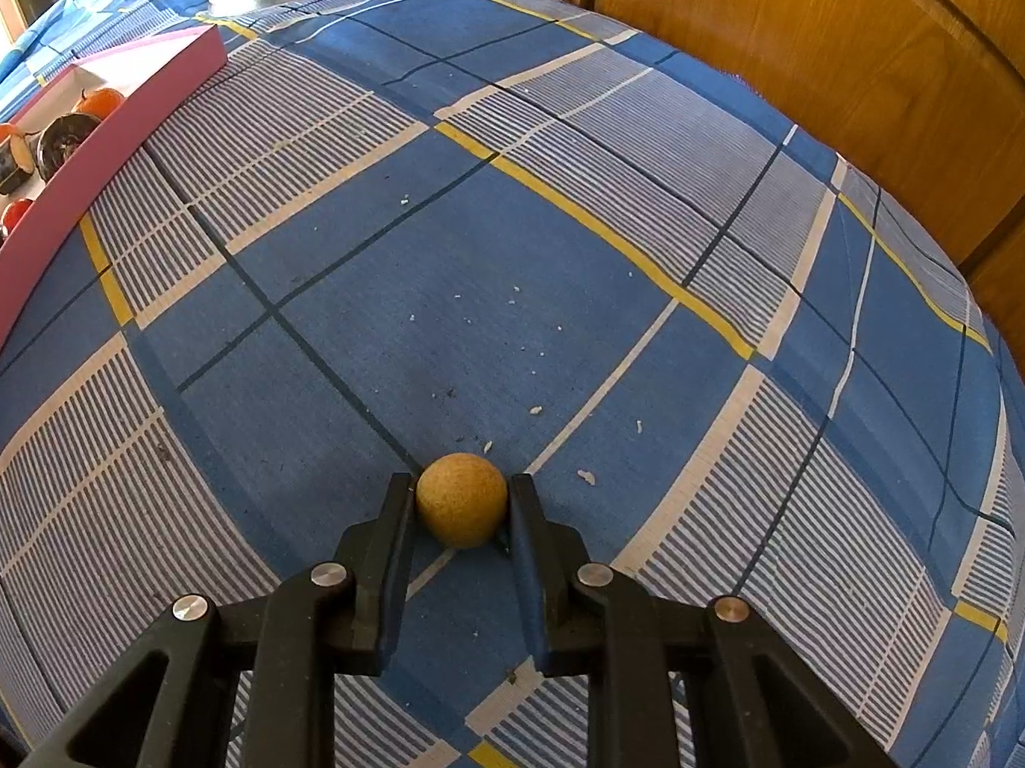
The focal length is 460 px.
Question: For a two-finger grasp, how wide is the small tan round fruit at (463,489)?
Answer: 2.3 cm or so.

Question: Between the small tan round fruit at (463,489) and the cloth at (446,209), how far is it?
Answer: Just about 10.7 cm.

